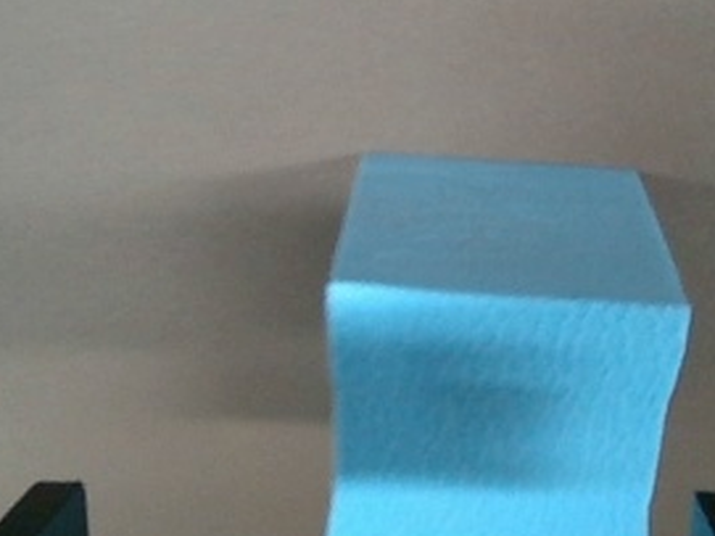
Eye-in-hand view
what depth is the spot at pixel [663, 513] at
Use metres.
Around 0.248 metres.
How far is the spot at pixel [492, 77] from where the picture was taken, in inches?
Maybe 8.1 inches.
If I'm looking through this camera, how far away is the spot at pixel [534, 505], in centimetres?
17.2 centimetres, roughly.
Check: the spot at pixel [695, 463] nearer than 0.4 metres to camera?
yes
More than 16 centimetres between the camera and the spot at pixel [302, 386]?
yes
